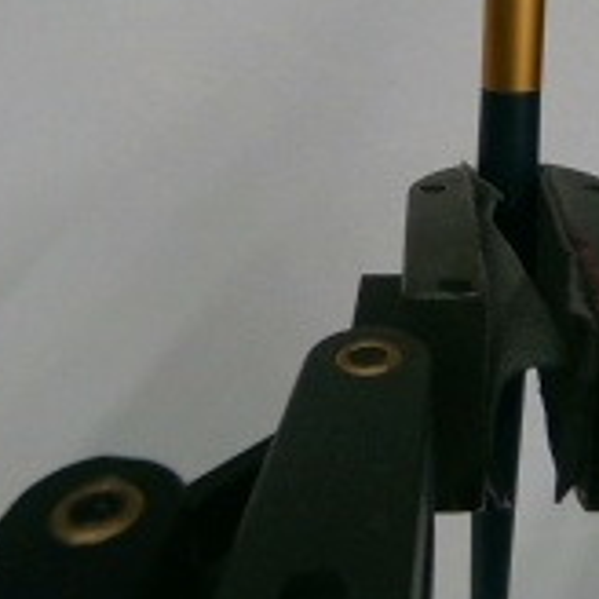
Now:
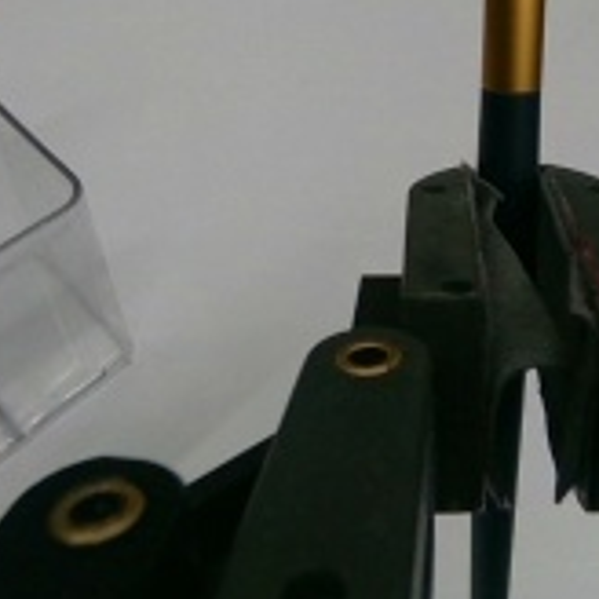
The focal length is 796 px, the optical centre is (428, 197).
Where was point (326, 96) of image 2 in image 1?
out of view
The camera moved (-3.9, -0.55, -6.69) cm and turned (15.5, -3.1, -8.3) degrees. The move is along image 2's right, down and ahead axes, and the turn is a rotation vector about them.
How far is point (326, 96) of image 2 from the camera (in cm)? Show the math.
Match in image 1: out of view, so can't triangulate
Depth by eye ≈ 34.1 cm
